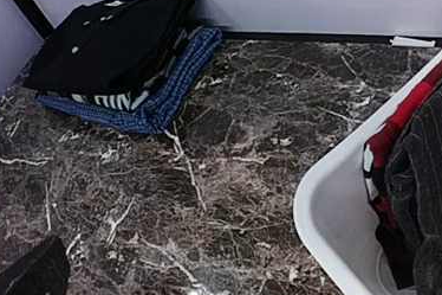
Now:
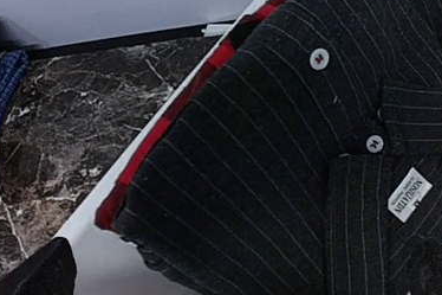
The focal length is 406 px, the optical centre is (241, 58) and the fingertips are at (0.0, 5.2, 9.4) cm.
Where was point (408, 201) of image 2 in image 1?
out of view
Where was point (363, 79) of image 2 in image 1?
out of view
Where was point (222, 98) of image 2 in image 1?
out of view
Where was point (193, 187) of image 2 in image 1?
out of view
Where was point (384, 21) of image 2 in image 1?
out of view
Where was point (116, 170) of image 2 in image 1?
[382, 114]
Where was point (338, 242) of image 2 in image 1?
out of view
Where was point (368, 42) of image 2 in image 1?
out of view
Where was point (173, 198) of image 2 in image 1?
[432, 137]
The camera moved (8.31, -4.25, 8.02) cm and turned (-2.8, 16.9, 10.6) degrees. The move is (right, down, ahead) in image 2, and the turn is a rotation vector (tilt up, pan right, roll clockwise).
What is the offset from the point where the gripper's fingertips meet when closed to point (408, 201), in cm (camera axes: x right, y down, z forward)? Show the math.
In image 1: out of view, so can't triangulate
Depth by eye: about 24.5 cm
Right of the camera: about 11.2 cm
Down from the camera: about 9.6 cm
From the fingertips = (right, down, depth) - fingertips = (11.2, 9.6, 24.5) - (0.0, 5.2, 9.4) = (11.2, 4.4, 15.1) cm
Would closing now pinch that exact spot? no
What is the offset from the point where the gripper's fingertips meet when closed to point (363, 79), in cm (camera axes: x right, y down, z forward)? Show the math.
In image 1: out of view, so can't triangulate
Depth by eye: about 23.1 cm
Right of the camera: about 7.2 cm
Down from the camera: about 1.2 cm
From the fingertips = (right, down, depth) - fingertips = (7.2, 1.2, 23.1) - (0.0, 5.2, 9.4) = (7.2, -4.0, 13.7) cm
Would closing now pinch that exact spot? no
